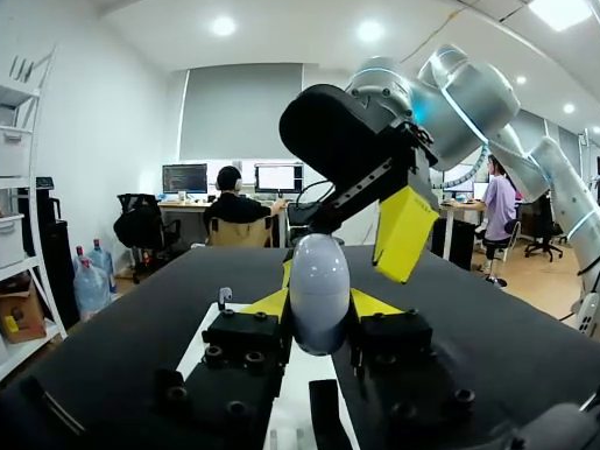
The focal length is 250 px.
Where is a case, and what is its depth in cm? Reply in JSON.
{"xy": [319, 289], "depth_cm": 9.3}
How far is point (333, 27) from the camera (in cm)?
196.0
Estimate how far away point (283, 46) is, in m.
2.310
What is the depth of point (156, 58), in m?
2.105
